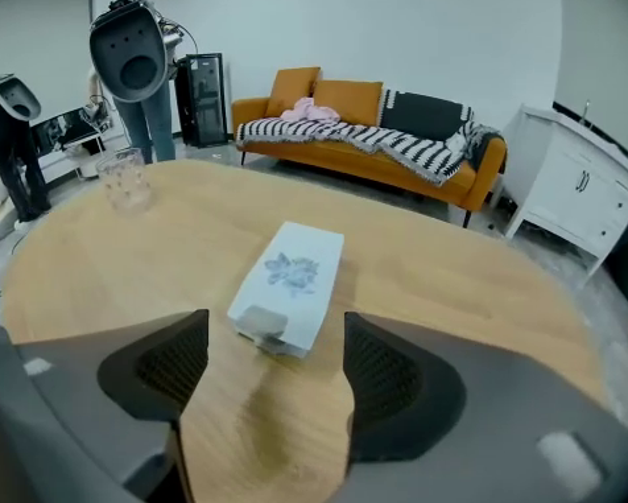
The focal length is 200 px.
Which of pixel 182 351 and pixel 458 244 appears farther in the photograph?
pixel 458 244

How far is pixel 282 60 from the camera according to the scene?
1.29 meters

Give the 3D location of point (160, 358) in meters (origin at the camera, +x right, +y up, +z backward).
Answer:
(-0.047, -0.037, -0.052)

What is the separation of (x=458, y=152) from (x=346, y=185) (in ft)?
2.32

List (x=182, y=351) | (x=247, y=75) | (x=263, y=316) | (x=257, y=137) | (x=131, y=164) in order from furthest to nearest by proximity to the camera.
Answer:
1. (x=247, y=75)
2. (x=257, y=137)
3. (x=131, y=164)
4. (x=263, y=316)
5. (x=182, y=351)

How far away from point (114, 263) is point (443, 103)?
178.7 centimetres

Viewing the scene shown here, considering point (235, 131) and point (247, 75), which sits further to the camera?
point (247, 75)

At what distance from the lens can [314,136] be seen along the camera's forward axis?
1046mm

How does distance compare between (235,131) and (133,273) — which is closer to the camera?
(133,273)

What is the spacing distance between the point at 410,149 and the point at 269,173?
975 mm

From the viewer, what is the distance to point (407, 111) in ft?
3.90

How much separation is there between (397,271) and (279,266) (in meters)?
0.14

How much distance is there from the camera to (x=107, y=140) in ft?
4.69

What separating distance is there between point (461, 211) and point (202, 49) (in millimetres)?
3040

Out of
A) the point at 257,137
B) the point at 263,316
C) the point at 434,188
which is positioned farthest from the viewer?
the point at 257,137

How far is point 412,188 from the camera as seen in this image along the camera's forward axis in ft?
3.31

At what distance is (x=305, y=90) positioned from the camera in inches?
49.00

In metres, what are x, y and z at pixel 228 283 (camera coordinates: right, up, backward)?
(-0.083, -0.033, -0.189)

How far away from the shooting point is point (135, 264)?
0.18m

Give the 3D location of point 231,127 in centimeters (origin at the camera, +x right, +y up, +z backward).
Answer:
(-94.8, 146.8, -196.7)

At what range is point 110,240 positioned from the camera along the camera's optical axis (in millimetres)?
197

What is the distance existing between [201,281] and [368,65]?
5.794 ft

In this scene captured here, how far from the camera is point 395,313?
18.6 cm
